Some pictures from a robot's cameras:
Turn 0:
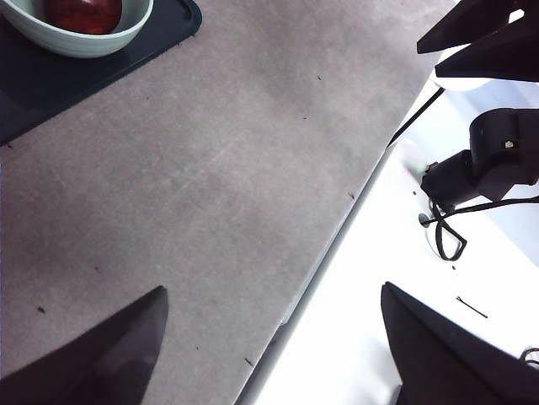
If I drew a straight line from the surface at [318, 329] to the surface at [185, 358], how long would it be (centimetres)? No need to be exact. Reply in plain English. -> The distance from the surface at [318, 329] to the surface at [185, 358] is 13 centimetres.
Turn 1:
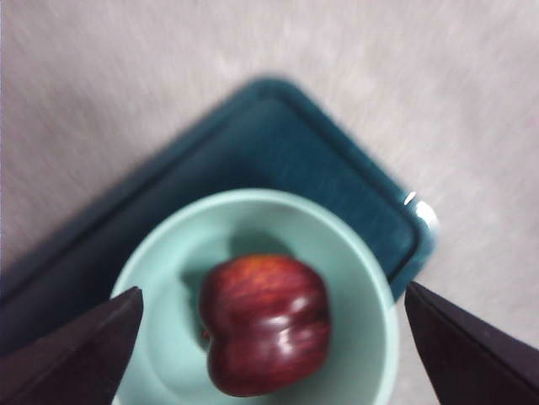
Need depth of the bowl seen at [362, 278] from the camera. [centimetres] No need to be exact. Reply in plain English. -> Seen from the camera, the bowl seen at [362, 278] lies at a depth of 19 centimetres.
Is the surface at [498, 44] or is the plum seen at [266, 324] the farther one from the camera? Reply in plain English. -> Out of the surface at [498, 44] and the plum seen at [266, 324], the one further from the camera is the surface at [498, 44].
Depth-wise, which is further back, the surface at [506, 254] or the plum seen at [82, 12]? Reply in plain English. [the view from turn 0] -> Out of the surface at [506, 254] and the plum seen at [82, 12], the one further from the camera is the surface at [506, 254].
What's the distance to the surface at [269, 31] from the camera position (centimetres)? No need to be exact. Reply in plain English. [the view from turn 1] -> The depth of the surface at [269, 31] is 27 centimetres.
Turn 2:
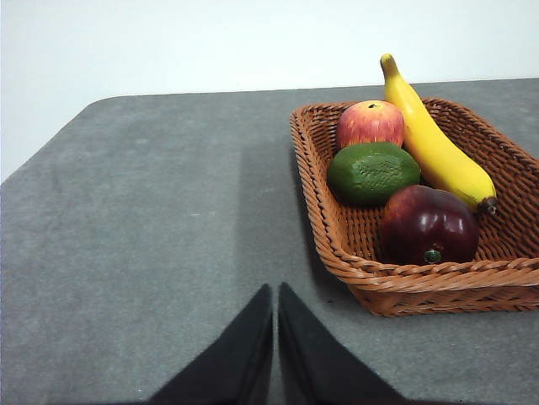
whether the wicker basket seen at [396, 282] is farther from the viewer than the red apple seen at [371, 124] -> nope
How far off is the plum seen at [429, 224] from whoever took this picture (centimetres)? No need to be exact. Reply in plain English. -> From the viewpoint of this photo, the plum seen at [429, 224] is 25 centimetres away.
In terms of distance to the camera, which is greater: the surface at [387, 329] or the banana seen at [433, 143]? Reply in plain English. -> Between the surface at [387, 329] and the banana seen at [433, 143], the more distant from the lens is the banana seen at [433, 143].
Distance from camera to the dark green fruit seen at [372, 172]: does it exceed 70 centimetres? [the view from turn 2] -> nope
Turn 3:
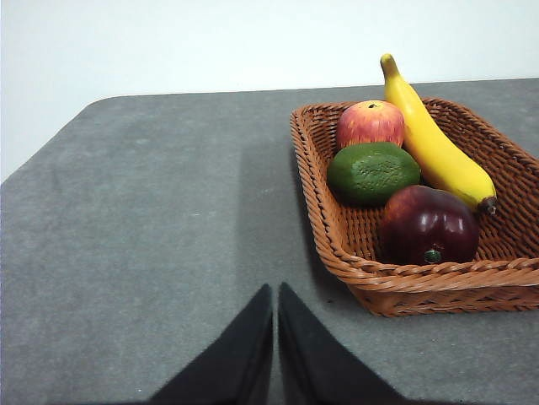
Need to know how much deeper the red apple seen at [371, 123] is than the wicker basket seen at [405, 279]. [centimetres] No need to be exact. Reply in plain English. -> The depth of the red apple seen at [371, 123] exceeds that of the wicker basket seen at [405, 279] by 16 centimetres.
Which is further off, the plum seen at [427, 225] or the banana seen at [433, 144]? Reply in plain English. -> Looking at the plum seen at [427, 225] and the banana seen at [433, 144], the one further back is the banana.
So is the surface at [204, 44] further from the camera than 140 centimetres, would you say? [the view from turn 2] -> nope
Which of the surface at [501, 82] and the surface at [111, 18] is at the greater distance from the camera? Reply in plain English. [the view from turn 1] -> Between the surface at [501, 82] and the surface at [111, 18], the one lying at greater depth is the surface at [501, 82].
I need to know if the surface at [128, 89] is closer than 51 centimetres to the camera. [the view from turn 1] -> yep
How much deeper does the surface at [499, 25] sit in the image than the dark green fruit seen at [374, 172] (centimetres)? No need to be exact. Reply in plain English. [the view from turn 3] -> Subtracting the depth of the dark green fruit seen at [374, 172] from that of the surface at [499, 25] gives 34 centimetres.
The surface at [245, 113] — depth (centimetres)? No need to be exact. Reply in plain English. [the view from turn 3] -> From the lens, the surface at [245, 113] is about 60 centimetres away.
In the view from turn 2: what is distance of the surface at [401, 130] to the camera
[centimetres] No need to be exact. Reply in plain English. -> The z-distance from the camera to the surface at [401, 130] is 38 centimetres.
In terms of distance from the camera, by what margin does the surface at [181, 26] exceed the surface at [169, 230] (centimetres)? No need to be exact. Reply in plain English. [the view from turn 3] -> The surface at [181, 26] is more remote from the camera than the surface at [169, 230] by 29 centimetres.
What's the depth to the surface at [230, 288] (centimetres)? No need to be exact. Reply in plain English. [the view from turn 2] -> The estimated depth of the surface at [230, 288] from the camera is 29 centimetres.
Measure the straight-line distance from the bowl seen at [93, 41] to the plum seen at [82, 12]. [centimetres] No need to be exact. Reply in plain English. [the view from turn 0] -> The direct distance between the bowl seen at [93, 41] and the plum seen at [82, 12] works out to 6 centimetres.
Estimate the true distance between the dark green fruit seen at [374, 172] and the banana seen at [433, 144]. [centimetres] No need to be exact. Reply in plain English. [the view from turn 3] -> The dark green fruit seen at [374, 172] and the banana seen at [433, 144] sit about 9 centimetres from each other.
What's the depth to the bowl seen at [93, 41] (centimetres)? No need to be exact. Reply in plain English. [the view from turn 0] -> The bowl seen at [93, 41] sits 28 centimetres from the camera.
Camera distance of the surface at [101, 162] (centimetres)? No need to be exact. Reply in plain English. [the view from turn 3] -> From the lens, the surface at [101, 162] is about 47 centimetres away.
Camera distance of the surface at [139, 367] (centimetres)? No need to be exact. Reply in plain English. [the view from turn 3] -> Measured from the camera, the surface at [139, 367] is 23 centimetres away.
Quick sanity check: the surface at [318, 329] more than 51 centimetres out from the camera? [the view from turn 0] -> nope
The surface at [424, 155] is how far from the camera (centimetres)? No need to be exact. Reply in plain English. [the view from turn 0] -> The distance from the camera to the surface at [424, 155] is 54 centimetres.
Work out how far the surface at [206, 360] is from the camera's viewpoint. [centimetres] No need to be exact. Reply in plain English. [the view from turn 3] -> The camera is separated from the surface at [206, 360] by 8 centimetres.
